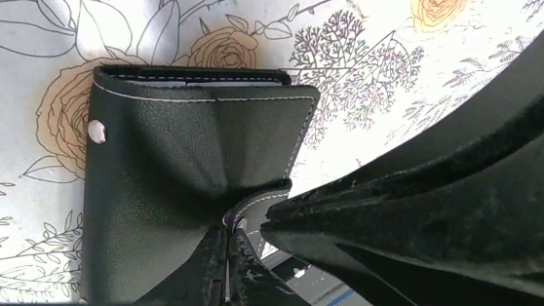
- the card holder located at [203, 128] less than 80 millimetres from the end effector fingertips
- Yes.
